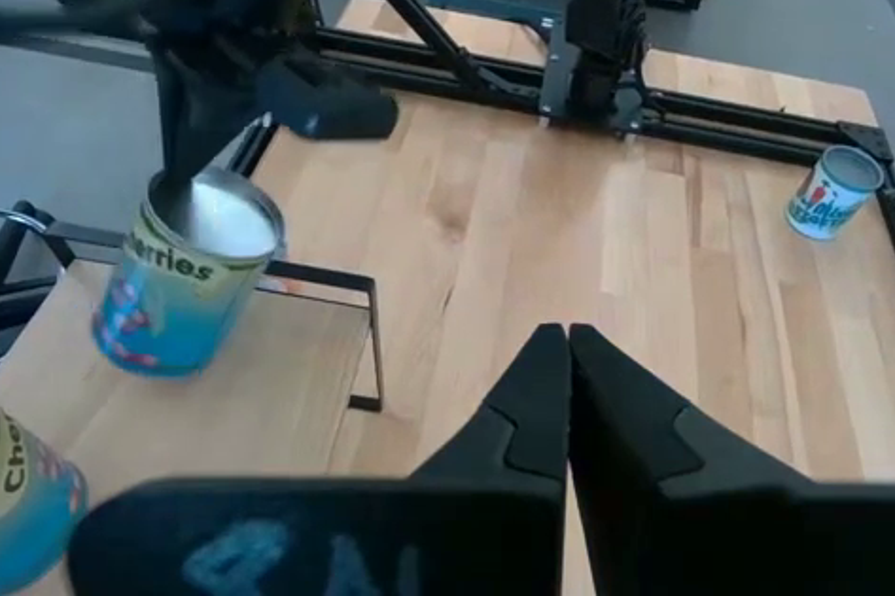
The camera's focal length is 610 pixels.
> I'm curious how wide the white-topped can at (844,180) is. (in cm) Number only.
6.0
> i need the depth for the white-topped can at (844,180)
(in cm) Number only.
62.9
